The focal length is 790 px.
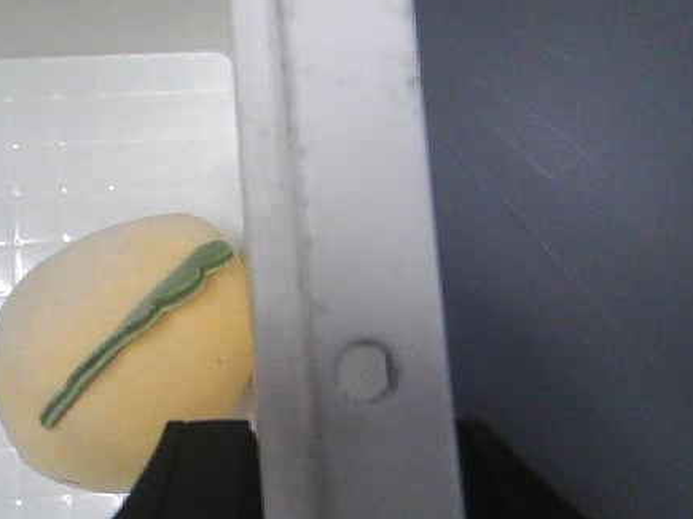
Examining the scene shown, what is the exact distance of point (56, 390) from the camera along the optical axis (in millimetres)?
234

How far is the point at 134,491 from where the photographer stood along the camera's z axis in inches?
3.68

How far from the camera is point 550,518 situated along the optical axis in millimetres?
88

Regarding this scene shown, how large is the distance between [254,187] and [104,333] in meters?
0.16

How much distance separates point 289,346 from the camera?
8.2cm

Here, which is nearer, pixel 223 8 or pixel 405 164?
pixel 405 164

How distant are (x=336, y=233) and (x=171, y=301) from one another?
0.17 m

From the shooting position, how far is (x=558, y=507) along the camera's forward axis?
0.09 m

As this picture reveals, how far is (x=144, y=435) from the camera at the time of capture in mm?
225

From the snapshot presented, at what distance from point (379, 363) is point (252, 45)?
39mm

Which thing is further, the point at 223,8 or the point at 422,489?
the point at 223,8

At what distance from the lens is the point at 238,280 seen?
24.9 cm

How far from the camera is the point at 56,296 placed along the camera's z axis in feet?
0.87

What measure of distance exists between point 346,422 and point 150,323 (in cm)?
17.3

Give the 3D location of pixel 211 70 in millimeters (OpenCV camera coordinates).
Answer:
(-51, -71, 297)

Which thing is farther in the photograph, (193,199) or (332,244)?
(193,199)

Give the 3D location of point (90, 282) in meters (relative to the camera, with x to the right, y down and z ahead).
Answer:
(-0.088, 0.008, 0.270)

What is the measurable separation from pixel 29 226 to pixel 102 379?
0.380 feet

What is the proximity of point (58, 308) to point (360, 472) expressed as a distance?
202mm

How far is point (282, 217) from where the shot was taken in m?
0.09

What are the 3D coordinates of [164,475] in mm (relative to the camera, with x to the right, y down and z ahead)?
(-22, 26, 96)
